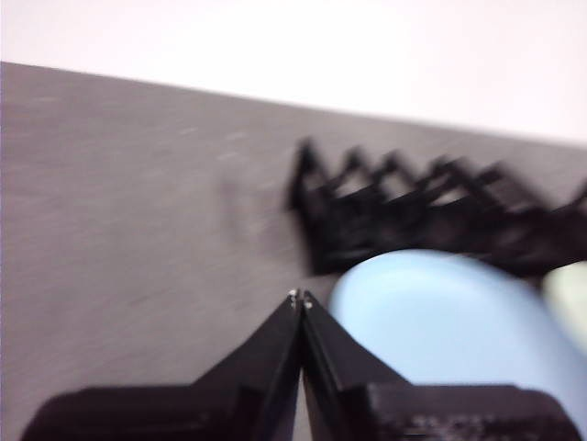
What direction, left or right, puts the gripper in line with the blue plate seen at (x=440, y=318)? Right, that's it.
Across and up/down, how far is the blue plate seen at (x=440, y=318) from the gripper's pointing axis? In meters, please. To line the gripper up with the blue plate seen at (x=440, y=318) in its own frame, it should move 0.113 m right and 0.120 m down.
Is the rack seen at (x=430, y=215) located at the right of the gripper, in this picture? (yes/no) Yes
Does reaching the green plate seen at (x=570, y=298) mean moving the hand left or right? Right, that's it.
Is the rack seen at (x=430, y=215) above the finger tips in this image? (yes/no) Yes.
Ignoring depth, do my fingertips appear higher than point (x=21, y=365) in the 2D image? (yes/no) Yes.
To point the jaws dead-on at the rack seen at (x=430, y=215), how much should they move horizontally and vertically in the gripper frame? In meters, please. Aligning the claw with the rack seen at (x=430, y=215) in gripper coordinates takes 0.135 m right and 0.075 m down.
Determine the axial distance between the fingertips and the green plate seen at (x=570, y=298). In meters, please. That'd be 0.229 m.
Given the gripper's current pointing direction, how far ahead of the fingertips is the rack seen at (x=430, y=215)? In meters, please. 0.294 m forward.
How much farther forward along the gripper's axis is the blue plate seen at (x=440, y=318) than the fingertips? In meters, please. Something like 0.174 m.
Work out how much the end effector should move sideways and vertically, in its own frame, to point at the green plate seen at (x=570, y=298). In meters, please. Move the gripper 0.254 m right and 0.134 m down.
